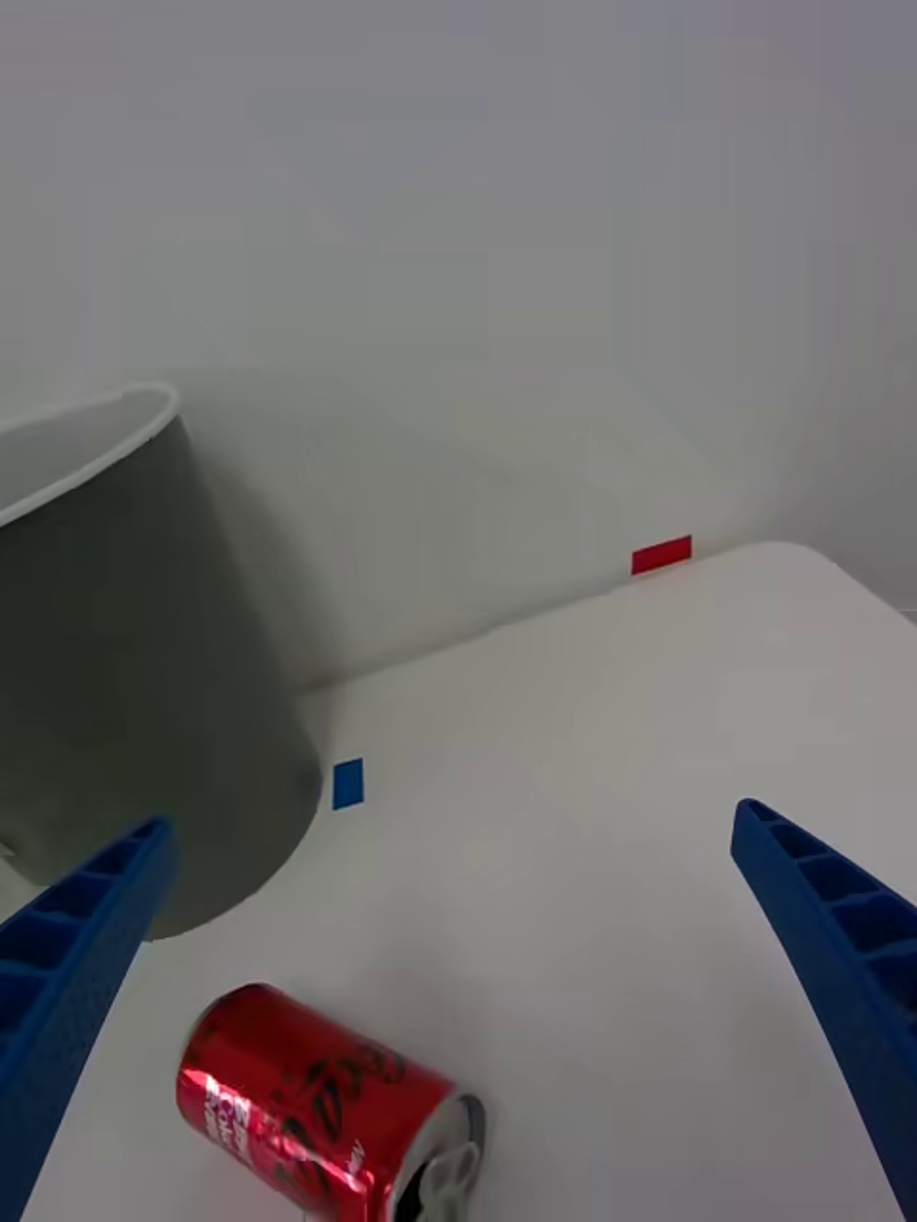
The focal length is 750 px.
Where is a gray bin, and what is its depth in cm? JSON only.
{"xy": [134, 667], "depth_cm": 31.1}
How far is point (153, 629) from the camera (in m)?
0.314
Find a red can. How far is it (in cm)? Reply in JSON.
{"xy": [323, 1125], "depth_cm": 23.3}
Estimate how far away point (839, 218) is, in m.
0.428
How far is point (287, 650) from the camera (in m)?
0.511
